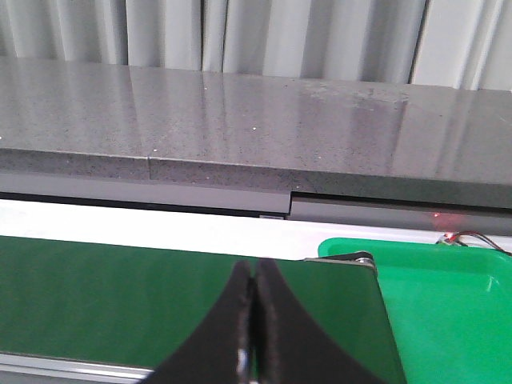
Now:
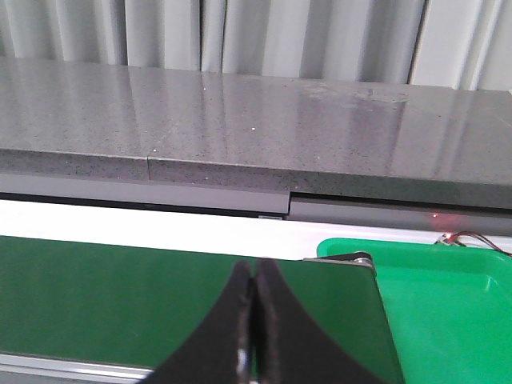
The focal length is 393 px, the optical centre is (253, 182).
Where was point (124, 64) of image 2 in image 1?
[125, 64]
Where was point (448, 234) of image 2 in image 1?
[449, 234]
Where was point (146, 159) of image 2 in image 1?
[147, 159]
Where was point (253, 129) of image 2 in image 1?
[254, 128]
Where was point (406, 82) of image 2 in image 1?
[407, 82]
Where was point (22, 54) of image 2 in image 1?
[23, 53]
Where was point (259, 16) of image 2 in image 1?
[260, 15]
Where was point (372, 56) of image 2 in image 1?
[373, 55]
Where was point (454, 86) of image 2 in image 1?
[456, 86]
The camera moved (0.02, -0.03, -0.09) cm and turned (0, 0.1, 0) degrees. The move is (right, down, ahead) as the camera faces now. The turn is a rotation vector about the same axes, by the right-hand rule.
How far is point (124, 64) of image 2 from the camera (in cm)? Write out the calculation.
In image 1: (125, 64)
Lens distortion: small
Without the rotation = (125, 64) rotated by (0, -0.1, 0) degrees = (124, 64)
Shift in x = 124 - 124 = 0 px, too small to triangulate
Estimated depth: about 114.5 cm
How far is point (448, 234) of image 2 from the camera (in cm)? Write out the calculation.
In image 1: (449, 234)
Lens distortion: small
Without the rotation = (449, 234) rotated by (0, -0.1, 0) degrees = (448, 234)
Shift in x = 448 - 448 = 0 px, too small to triangulate
Estimated depth: about 61.3 cm
